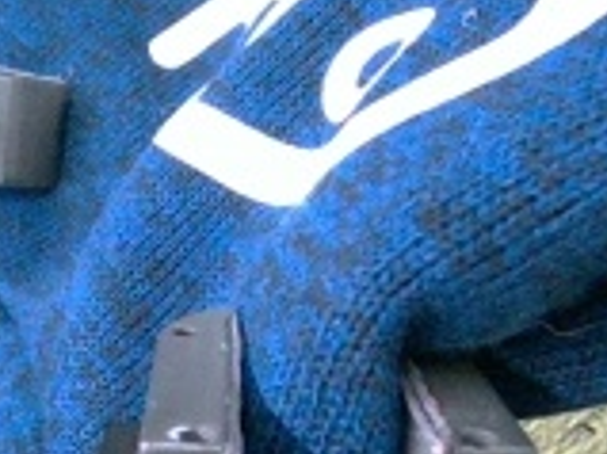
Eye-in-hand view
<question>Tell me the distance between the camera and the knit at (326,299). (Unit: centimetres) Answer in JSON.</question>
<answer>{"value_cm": 8.6}</answer>
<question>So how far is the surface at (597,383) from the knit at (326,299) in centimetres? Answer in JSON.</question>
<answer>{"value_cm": 3.5}</answer>
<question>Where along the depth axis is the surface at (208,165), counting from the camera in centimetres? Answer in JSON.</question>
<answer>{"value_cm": 11.8}</answer>
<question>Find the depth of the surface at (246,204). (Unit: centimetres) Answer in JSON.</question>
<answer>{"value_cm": 11.1}</answer>
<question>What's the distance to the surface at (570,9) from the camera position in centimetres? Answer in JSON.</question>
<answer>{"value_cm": 9.7}</answer>
